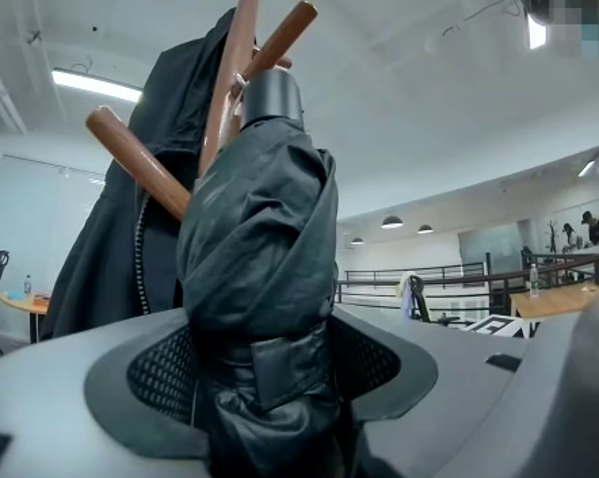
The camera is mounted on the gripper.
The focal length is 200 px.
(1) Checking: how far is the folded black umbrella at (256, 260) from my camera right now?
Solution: ~8.3 centimetres
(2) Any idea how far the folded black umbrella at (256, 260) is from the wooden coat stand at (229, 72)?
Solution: ~17.2 centimetres
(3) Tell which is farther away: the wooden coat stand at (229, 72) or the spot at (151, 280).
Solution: the wooden coat stand at (229, 72)
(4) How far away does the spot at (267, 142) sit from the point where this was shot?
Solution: ~9.1 centimetres
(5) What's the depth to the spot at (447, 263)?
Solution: ~540.1 centimetres
